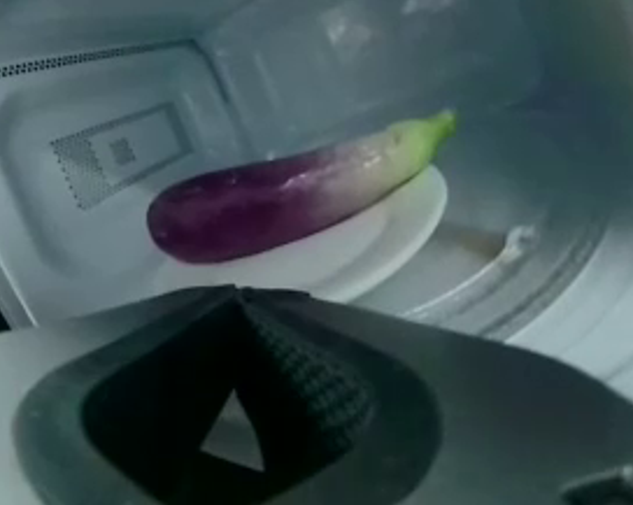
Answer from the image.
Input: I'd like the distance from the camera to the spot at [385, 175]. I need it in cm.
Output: 15.8cm
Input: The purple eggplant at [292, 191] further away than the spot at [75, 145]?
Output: no
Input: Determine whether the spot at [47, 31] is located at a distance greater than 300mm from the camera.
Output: no
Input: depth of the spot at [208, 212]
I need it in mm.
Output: 159mm
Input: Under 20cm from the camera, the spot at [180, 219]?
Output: yes
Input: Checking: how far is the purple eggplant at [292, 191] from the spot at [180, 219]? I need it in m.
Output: 0.056m
